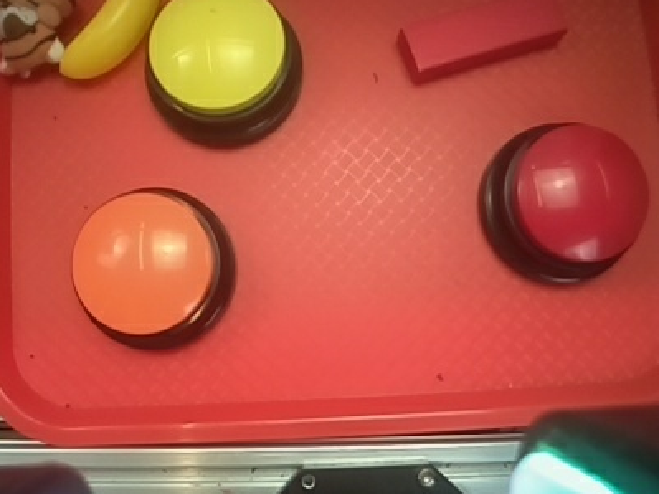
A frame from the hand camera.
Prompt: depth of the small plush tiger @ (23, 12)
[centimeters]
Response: About 29.8cm.

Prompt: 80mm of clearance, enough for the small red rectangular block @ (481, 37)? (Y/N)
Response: Y.

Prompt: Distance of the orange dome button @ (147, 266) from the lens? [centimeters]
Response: About 27.7cm.

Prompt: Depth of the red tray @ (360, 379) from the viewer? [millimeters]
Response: About 301mm.

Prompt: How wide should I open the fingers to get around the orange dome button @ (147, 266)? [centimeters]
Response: About 7.4cm.

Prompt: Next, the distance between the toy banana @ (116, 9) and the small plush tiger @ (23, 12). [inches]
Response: About 2.1in.

